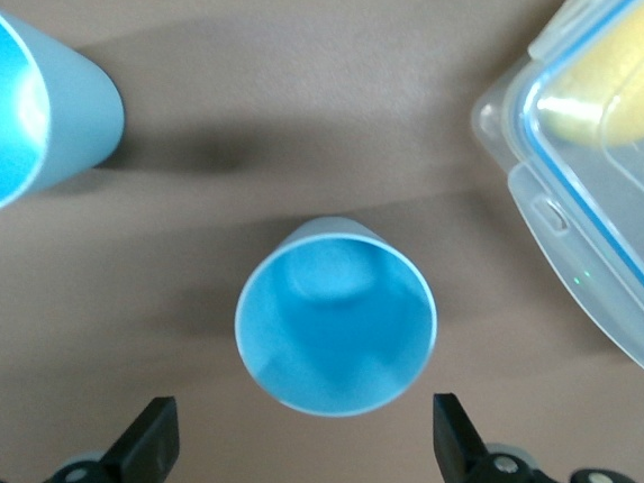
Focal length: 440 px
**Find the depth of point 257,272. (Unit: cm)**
I'd say 17.5 centimeters.

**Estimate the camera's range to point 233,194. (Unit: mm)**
The camera is 244 millimeters from point 233,194.

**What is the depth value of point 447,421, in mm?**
About 126 millimeters from the camera.

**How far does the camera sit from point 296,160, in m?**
It's 0.239 meters away.

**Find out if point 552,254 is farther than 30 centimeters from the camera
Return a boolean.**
False

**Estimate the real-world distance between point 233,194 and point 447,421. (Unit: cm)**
Roughly 16.6 centimeters in a straight line.

